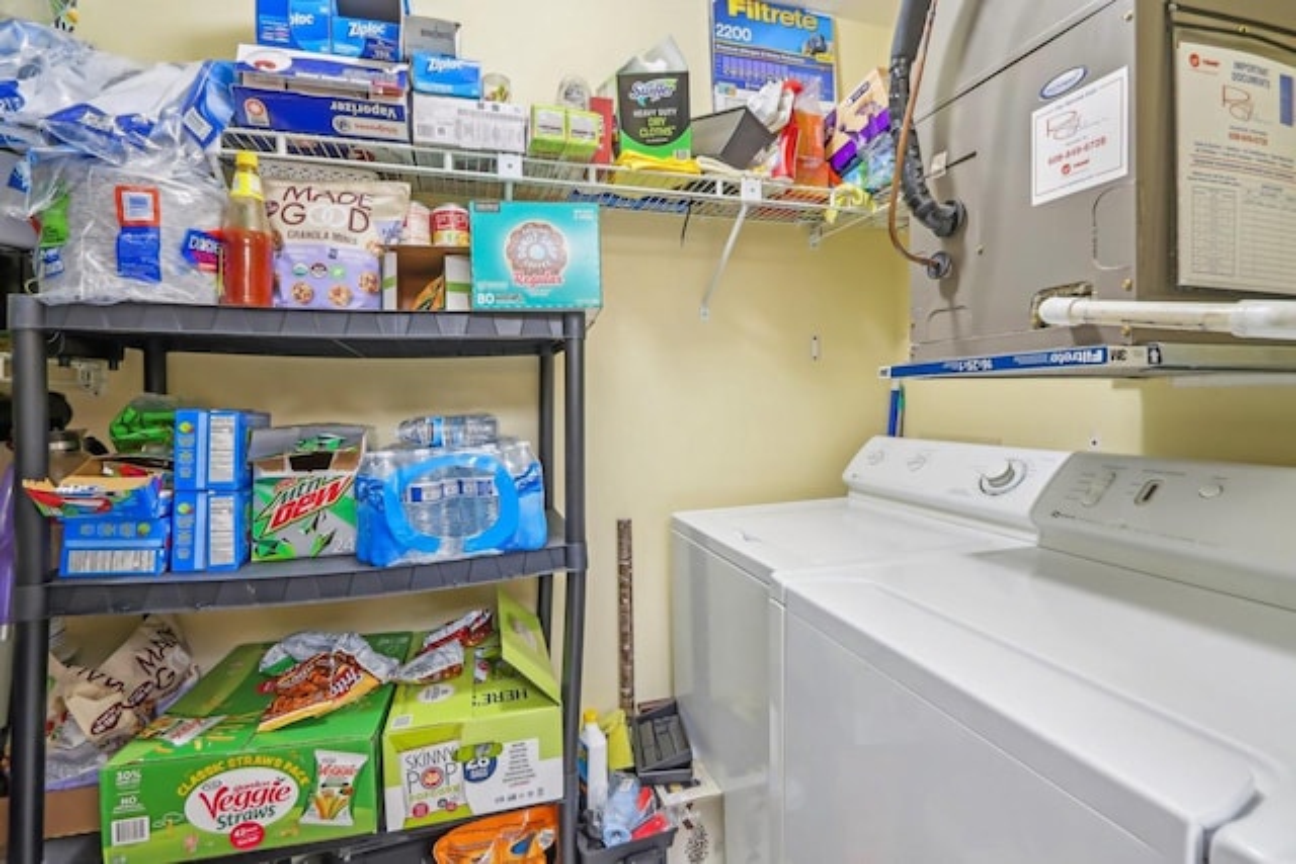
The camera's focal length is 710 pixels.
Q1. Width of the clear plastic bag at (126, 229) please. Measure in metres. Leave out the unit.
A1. 0.291

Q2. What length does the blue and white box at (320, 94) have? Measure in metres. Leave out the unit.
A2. 0.299

